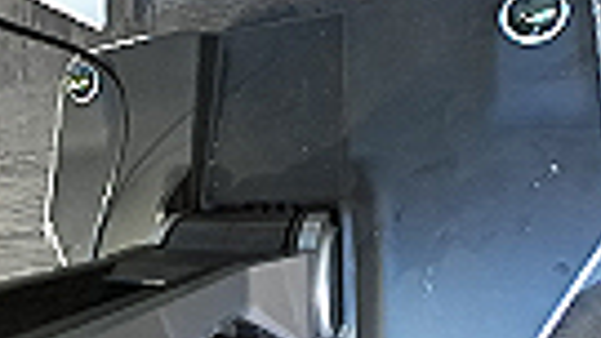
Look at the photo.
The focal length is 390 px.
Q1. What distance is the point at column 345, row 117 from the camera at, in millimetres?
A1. 453

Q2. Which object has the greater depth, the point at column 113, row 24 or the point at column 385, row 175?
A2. point at column 113, row 24

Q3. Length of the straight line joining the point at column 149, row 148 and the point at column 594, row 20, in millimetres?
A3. 489

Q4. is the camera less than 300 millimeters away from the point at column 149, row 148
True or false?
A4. False

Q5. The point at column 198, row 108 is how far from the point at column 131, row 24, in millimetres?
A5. 500

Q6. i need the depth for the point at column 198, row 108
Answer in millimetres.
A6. 485

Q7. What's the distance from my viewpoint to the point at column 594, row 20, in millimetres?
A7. 370

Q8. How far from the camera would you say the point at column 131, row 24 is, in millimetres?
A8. 848

